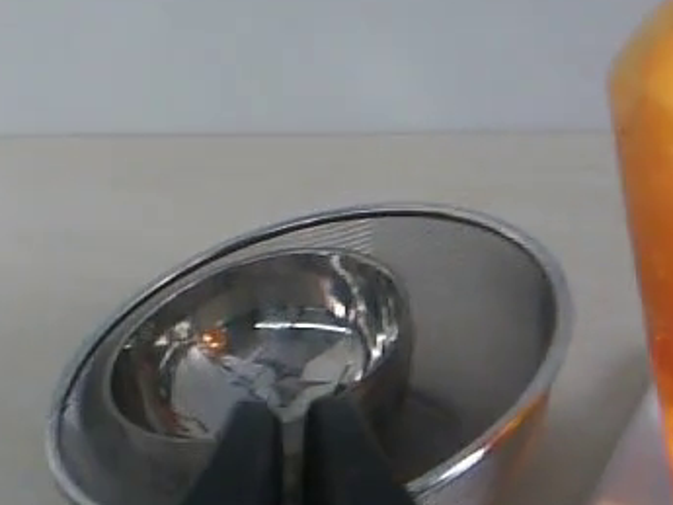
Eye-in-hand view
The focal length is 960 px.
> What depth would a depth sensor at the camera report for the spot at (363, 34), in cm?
roughly 72.8 centimetres
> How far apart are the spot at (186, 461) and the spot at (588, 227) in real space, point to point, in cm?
roughly 30.5 centimetres
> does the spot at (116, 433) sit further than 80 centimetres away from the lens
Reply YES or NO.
NO
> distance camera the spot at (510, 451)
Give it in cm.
roughly 34.2 centimetres
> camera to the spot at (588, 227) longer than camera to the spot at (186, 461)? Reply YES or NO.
YES
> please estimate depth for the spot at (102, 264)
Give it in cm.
roughly 71.0 centimetres
